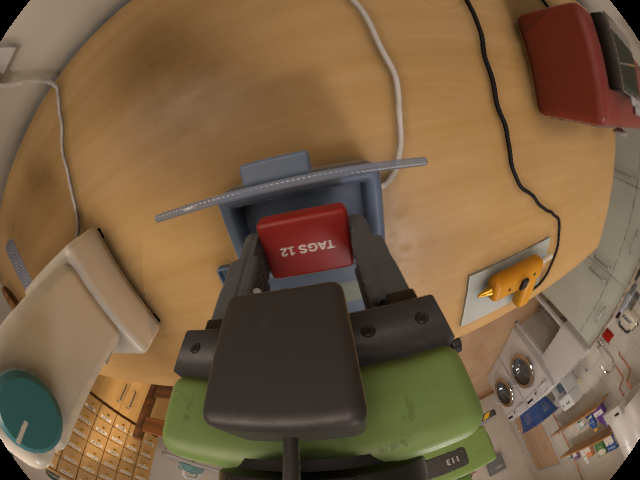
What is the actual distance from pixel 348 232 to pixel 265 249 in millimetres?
56

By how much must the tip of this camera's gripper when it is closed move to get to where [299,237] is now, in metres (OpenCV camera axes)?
(-0.004, -0.002, -0.013)

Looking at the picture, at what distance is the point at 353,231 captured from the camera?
133mm

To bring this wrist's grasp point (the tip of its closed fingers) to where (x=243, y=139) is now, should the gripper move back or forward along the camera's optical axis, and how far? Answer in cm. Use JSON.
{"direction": "forward", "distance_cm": 2.1}

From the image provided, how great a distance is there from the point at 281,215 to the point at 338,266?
52 mm

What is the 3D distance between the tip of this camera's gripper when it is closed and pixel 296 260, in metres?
0.016

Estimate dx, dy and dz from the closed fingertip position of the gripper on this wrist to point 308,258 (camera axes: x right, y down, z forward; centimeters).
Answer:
(0.1, 1.2, -0.6)

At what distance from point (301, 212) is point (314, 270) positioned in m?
0.042

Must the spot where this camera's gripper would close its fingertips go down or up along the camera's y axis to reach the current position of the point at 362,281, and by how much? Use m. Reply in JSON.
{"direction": "down", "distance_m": 0.023}

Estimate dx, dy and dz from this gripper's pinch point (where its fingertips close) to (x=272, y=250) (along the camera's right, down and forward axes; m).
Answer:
(-0.022, 0.007, -0.010)

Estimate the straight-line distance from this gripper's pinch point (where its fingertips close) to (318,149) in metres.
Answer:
0.085

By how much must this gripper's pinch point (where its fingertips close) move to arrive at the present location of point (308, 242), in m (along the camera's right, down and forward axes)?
(0.002, 0.001, -0.011)

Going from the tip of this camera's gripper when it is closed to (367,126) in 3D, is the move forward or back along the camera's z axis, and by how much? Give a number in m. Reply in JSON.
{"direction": "forward", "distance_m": 0.022}

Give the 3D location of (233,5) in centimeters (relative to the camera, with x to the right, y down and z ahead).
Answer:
(-7.9, -21.3, 11.5)

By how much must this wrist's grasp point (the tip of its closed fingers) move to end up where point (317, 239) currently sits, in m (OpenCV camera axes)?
(0.007, -0.001, -0.012)

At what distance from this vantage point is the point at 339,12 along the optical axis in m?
0.127

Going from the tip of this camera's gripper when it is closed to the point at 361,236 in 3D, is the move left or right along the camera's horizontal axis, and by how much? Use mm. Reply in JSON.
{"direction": "right", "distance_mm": 32}

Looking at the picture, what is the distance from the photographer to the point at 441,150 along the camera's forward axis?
0.626 feet

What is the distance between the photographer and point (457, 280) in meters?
0.269

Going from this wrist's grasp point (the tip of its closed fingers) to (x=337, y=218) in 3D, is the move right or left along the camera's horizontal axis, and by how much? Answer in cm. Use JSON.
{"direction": "right", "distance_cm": 2.0}
